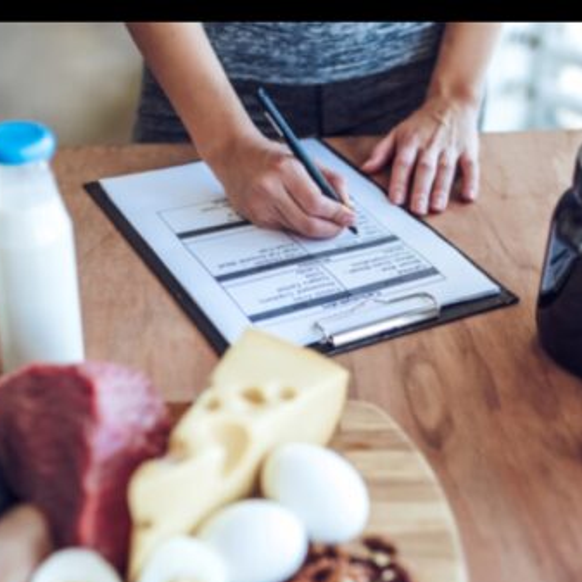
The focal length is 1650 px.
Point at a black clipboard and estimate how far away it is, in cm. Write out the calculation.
Pixel: (320, 347)
Edge pixels: (85, 189), (513, 303)
Size in pixels = √((513 - 85)² + (303 - 189)²) = 443 px
Real size ≈ 35.5 cm
Depth = focal length × real size / size in pixels = 1650 × 35.5 / 443 = 132.2 cm
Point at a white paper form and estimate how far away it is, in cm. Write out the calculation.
Pixel: (289, 259)
Edge pixels: (102, 187), (499, 291)
Size in pixels = √((499 - 102)² + (291 - 187)²) = 410 px
Real size ≈ 33.8 cm
Depth = focal length × real size / size in pixels = 1650 × 33.8 / 410 = 136.0 cm
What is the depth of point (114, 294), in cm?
132.7
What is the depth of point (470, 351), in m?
1.27
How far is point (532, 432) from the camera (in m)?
1.20
